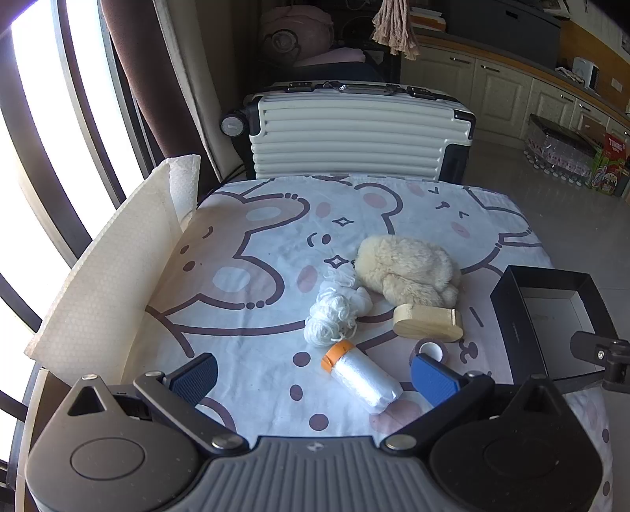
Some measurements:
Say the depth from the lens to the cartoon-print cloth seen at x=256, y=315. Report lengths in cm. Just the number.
39.9

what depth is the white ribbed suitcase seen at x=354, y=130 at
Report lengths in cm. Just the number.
52.9

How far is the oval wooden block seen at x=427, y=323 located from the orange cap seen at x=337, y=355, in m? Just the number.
0.116

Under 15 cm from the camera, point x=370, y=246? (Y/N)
N

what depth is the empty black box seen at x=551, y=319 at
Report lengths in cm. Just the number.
36.0

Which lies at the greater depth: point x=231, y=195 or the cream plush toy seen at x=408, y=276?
point x=231, y=195

